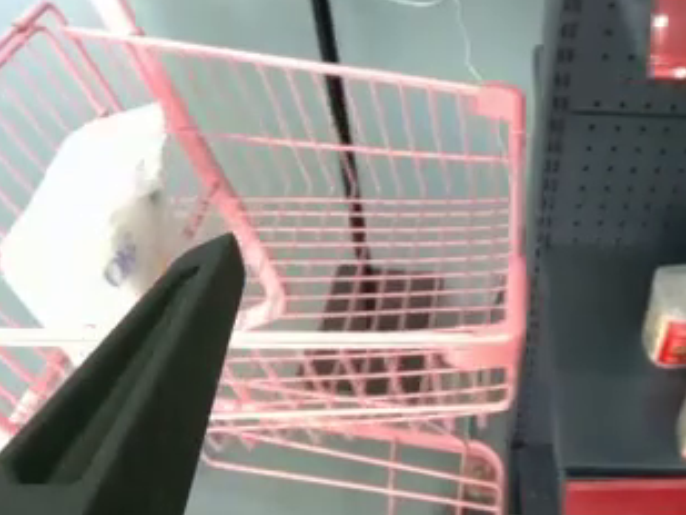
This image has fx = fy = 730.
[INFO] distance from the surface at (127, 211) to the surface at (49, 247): 2.4 inches
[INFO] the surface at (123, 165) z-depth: 24.4 inches
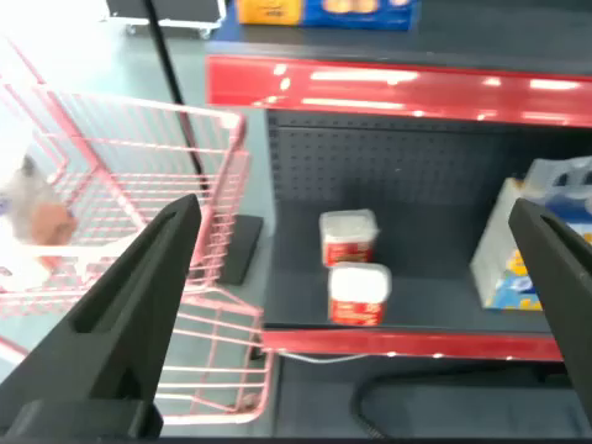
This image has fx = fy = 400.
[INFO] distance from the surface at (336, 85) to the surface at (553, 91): 7.1 inches
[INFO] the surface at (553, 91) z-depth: 12.6 inches
